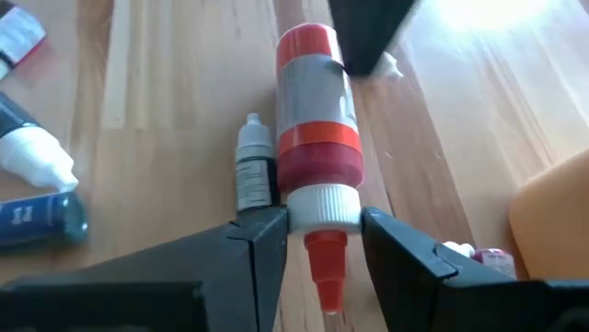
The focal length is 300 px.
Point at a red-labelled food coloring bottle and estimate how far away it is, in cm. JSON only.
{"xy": [319, 148], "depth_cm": 10.1}
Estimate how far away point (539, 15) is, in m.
0.26
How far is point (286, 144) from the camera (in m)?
0.11
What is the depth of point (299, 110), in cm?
11.0
